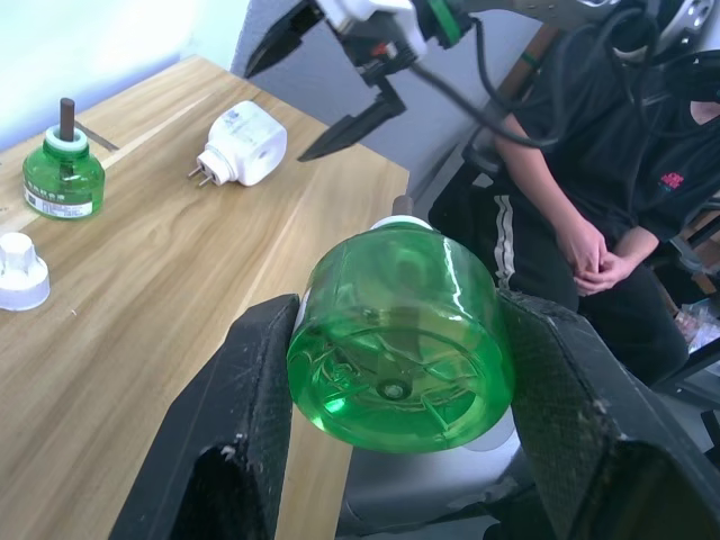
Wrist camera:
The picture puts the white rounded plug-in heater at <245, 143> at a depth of 383 millimeters.
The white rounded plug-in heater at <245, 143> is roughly 64 millimeters across.
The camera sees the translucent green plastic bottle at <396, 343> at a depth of 81 millimeters.
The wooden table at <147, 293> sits 290 millimeters from the camera.
